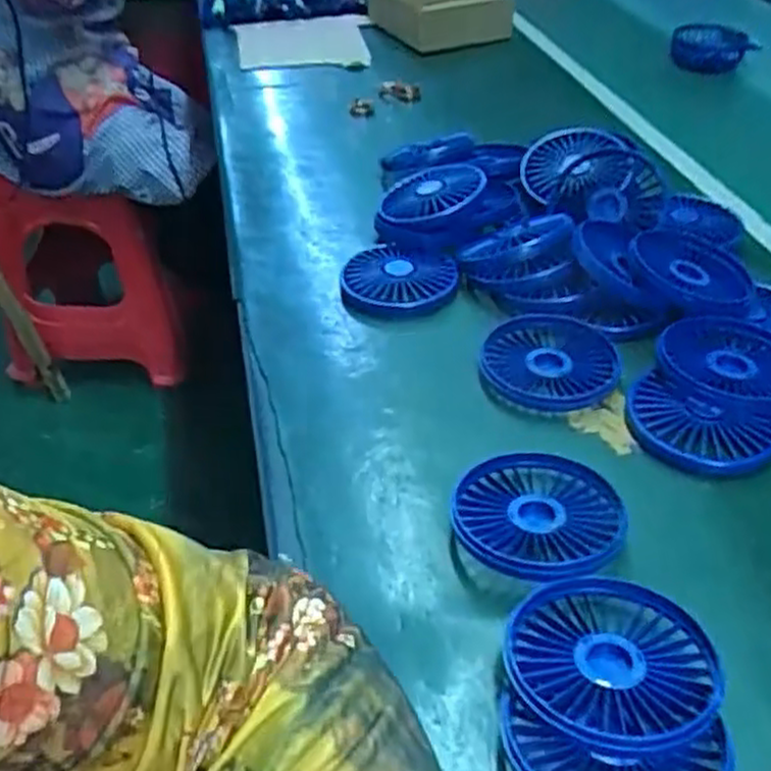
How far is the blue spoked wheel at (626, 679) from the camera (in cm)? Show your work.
Endpoints: (503, 667), (721, 667)
Physical size ≈ 9.4 cm
Size in pixels = 721 - 503 = 218 px
Focal length ≈ 790 px
Distance = focal length × physical size / size in pixels = 790 × 9.4 / 218 = 34.1 cm
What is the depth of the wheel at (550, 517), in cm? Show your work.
Endpoints: (450, 516), (626, 516)
Physical size ≈ 9.3 cm
Size in pixels = 626 - 450 = 176 px
Distance = focal length × physical size / size in pixels = 790 × 9.3 / 176 = 41.7 cm
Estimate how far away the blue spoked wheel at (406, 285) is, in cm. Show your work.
Endpoints: (340, 273), (454, 296)
Physical size ≈ 8.9 cm
Size in pixels = √((454 - 340)² + (296 - 273)²) = 116 px
Distance = focal length × physical size / size in pixels = 790 × 8.9 / 116 = 60.6 cm
